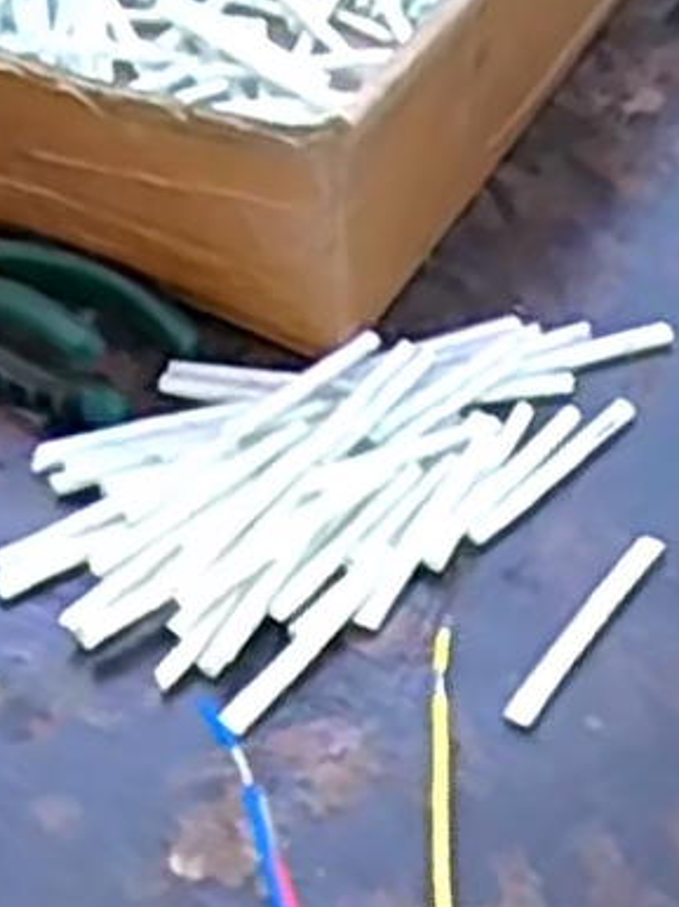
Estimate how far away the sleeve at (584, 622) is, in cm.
44.4
